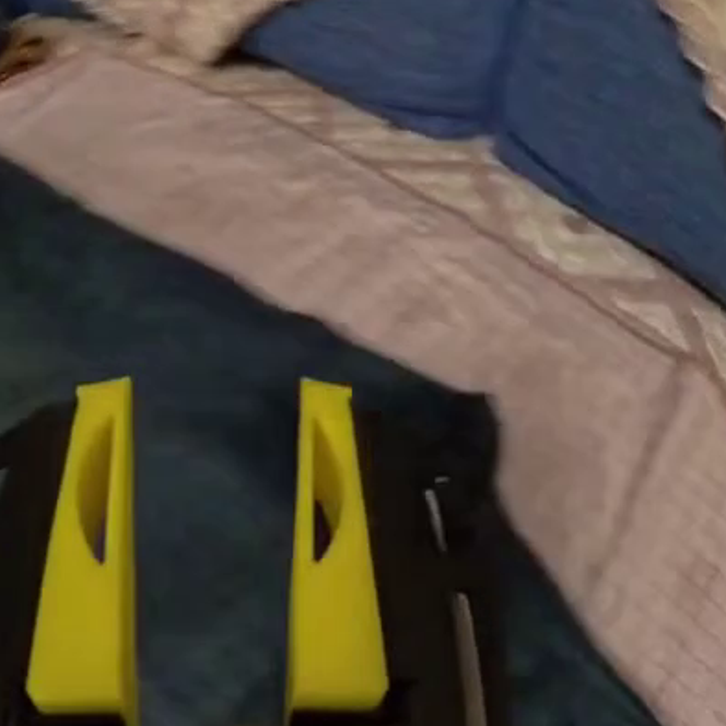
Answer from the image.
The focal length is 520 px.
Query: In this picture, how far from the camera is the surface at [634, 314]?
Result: 0.584 metres
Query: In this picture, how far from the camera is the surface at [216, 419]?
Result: 0.431 metres
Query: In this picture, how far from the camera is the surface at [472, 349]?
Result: 0.525 metres
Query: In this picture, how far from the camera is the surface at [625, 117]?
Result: 0.543 metres
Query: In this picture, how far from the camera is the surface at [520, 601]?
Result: 0.369 metres
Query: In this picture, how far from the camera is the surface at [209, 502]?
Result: 0.390 metres
